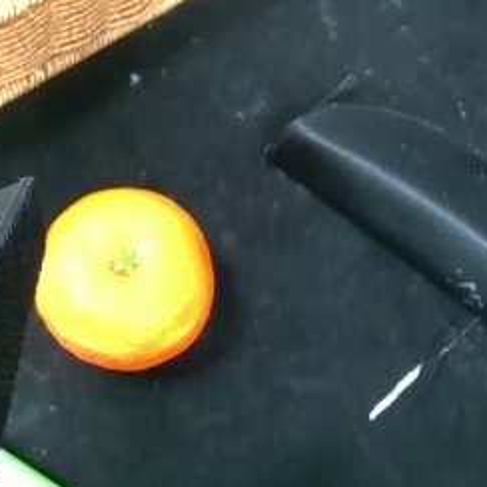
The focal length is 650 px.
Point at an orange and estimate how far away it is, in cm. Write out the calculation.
Pixel: (128, 274)
Edges: (110, 369), (145, 190)
Size in pixels = sqrt((145 - 110)^2 + (369 - 190)^2) = 182 px
Actual size ≈ 7.2 cm
Distance = focal length * actual size / size in pixels = 650 * 7.2 / 182 = 25.7 cm
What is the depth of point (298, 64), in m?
0.349
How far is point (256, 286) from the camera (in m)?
0.305
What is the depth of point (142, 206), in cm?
26.0
